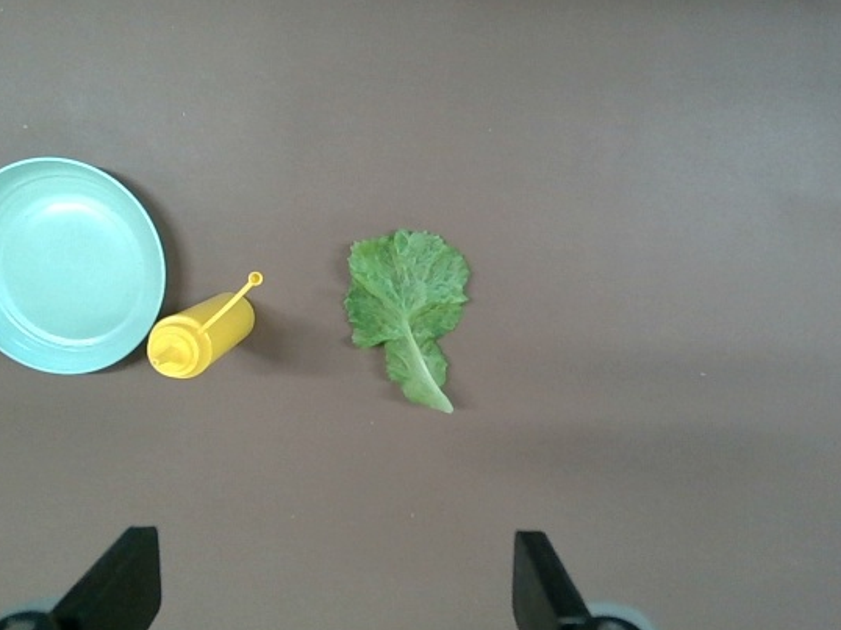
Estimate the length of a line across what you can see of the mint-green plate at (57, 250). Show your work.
Actual size: about 19.8 cm
Edge pixels: (58, 158), (58, 372)
Size in pixels = 372 - 158 = 214 px
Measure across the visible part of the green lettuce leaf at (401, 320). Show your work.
Actual size: about 13.8 cm
Edge pixels: (394, 380), (414, 231)
Size in pixels = sqrt((414 - 394)^2 + (380 - 231)^2) = 150 px
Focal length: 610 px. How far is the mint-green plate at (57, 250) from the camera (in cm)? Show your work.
Depth = focal length * actual size / size in pixels = 610 * 19.8 / 214 = 56.4 cm
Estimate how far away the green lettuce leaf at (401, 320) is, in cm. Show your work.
Depth = focal length * actual size / size in pixels = 610 * 13.8 / 150 = 56.1 cm
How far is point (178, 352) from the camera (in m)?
0.43
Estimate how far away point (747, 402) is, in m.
0.58
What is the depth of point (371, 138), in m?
0.54
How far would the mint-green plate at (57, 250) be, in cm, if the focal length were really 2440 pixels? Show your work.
Depth = focal length * actual size / size in pixels = 2440 * 19.8 / 214 = 225.8 cm
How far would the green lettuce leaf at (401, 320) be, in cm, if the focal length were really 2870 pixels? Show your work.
Depth = focal length * actual size / size in pixels = 2870 * 13.8 / 150 = 264.0 cm
